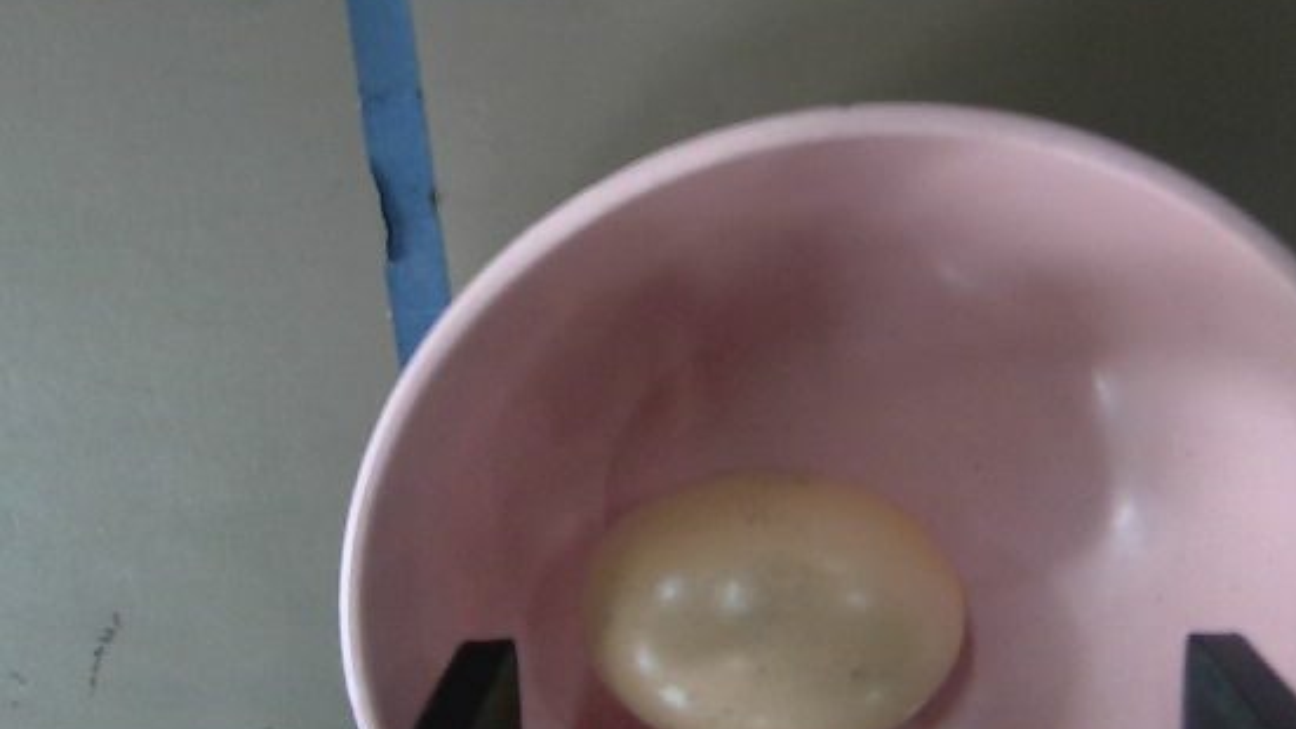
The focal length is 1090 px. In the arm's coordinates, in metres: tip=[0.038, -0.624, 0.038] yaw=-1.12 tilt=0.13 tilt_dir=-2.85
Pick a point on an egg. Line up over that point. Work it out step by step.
Egg: at (777, 614)
Going straight down, the gripper lands at: (843, 662)
Gap right in the picture: about -0.009 m
Gap up in the picture: about 0.008 m
Picture right, in the arm's axes = (cos(yaw), sin(yaw)) = (cos(-1.12), sin(-1.12)) = (0.436, -0.900)
Picture up, in the arm's axes = (-sin(yaw), cos(yaw)) = (0.900, 0.436)
Move = gap right * picture right + gap up * picture up = -0.009 * (0.436, -0.900) + 0.008 * (0.900, 0.436) = (0.003, 0.012) m
Goal = tip + move = (0.038, -0.624) + (0.003, 0.012) = (0.041, -0.612) m
Distance to move = sqrt(0.003^2 + 0.012^2) = 0.012 m
Lined up before the move (within 0.02 m)? 0.012 < 0.02, so yes
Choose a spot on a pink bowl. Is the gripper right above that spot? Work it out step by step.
Pink bowl: at (984, 316)
Going straight down, the gripper lands at: (843, 662)
Gap right in the picture: about 0.024 m
Gap up in the picture: about 0.046 m
Picture right, in the arm's axes = (cos(yaw), sin(yaw)) = (cos(-1.12), sin(-1.12)) = (0.436, -0.900)
Picture up, in the arm's axes = (-sin(yaw), cos(yaw)) = (0.900, 0.436)
Move = gap right * picture right + gap up * picture up = 0.024 * (0.436, -0.900) + 0.046 * (0.900, 0.436) = (0.052, -0.002) m
Goal = tip + move = (0.038, -0.624) + (0.052, -0.002) = (0.090, -0.626) m
Distance to move = sqrt(0.052^2 + (-0.002)^2) = 0.052 m
Lined up (within 0.02 m)? 0.052 >= 0.02, so no
